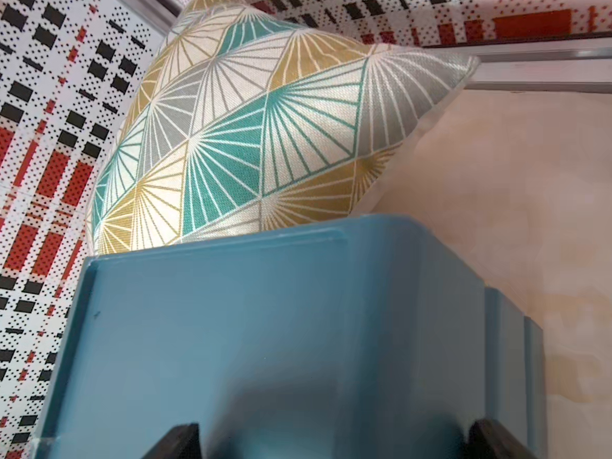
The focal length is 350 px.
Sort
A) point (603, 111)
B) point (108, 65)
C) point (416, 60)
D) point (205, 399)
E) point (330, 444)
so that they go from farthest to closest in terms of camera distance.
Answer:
point (108, 65) > point (603, 111) > point (416, 60) > point (205, 399) > point (330, 444)

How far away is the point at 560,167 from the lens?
26.3cm

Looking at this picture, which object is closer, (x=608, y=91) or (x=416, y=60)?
(x=416, y=60)

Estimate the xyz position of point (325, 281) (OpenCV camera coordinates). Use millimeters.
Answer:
(5, 12, 88)

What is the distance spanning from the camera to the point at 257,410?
8.8 centimetres

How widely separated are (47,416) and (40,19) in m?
0.569

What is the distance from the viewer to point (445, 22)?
37.9cm

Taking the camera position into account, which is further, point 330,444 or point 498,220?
point 498,220

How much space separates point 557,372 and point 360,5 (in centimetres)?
40.0

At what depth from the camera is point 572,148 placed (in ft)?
0.862

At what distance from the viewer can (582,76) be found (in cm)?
28.2

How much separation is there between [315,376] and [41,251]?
0.663 metres

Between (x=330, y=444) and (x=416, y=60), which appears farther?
(x=416, y=60)

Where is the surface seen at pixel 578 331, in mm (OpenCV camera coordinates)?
(185, 64, 221)

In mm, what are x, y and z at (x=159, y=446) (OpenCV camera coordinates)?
(-35, 48, 83)

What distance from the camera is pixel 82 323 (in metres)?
0.174

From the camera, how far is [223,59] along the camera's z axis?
0.873 feet

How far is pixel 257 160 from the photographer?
0.694ft

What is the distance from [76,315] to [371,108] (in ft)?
0.584

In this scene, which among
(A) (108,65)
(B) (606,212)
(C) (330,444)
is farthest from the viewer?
(A) (108,65)

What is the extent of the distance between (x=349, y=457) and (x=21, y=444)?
2.699 ft

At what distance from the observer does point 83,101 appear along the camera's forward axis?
0.583m

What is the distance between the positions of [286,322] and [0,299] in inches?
26.43
